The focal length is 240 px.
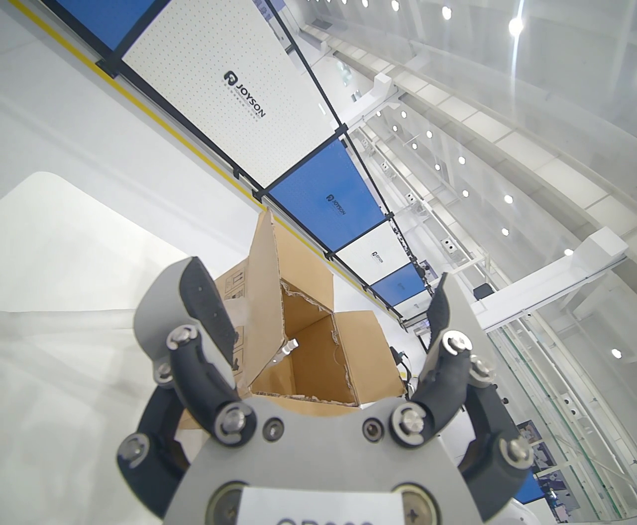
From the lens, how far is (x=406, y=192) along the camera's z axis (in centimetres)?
649.2

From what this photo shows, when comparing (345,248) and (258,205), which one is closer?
(258,205)

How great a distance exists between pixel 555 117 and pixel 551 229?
218.0 centimetres

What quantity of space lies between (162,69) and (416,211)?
609.8 centimetres

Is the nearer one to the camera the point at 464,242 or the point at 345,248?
the point at 345,248

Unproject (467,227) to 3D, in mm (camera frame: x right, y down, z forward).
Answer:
(3879, -961, 6310)

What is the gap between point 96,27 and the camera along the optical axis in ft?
4.504

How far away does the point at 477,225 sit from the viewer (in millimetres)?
6241

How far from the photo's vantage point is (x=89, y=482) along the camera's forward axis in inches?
8.97

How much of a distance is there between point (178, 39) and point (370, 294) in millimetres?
4153

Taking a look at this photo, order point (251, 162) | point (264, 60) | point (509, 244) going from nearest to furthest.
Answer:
point (264, 60), point (251, 162), point (509, 244)

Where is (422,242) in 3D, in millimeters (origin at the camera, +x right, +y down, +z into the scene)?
(2665, -557, 6338)

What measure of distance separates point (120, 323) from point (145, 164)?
153.2 centimetres

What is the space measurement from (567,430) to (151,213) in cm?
834.1

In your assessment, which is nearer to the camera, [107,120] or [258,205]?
[107,120]

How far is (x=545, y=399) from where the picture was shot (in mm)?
5169

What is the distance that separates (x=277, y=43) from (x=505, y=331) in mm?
7609

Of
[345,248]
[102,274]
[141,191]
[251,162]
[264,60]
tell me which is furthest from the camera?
[345,248]

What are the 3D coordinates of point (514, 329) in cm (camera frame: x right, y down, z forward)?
(499.4, 174.6, 598.1)

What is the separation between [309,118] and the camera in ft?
6.918

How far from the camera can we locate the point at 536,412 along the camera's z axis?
5166 mm

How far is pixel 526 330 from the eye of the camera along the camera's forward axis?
5714mm

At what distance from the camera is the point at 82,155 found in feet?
3.597
